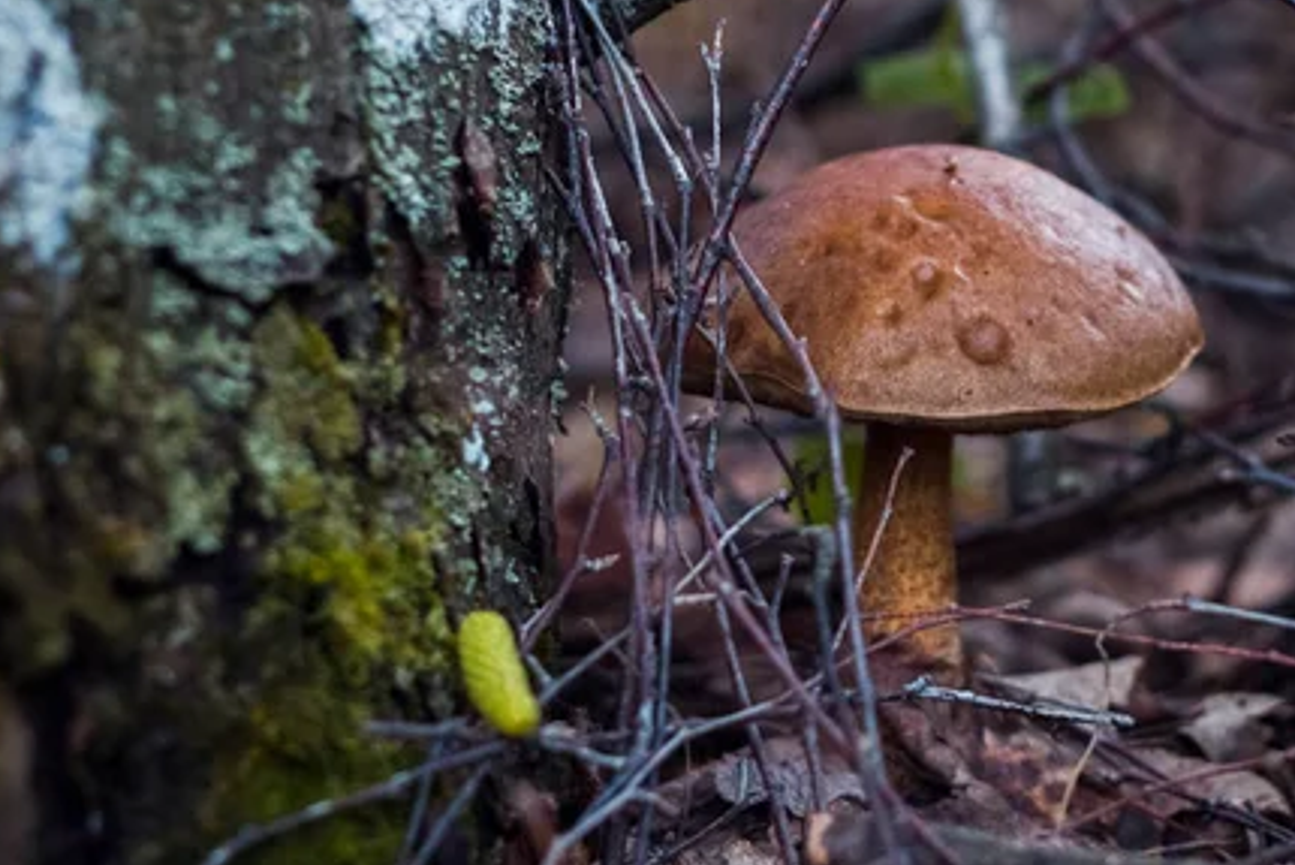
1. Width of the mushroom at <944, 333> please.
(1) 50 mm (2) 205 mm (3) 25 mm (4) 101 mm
4
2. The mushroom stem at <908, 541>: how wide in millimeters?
24 mm
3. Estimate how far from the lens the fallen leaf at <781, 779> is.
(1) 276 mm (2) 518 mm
2
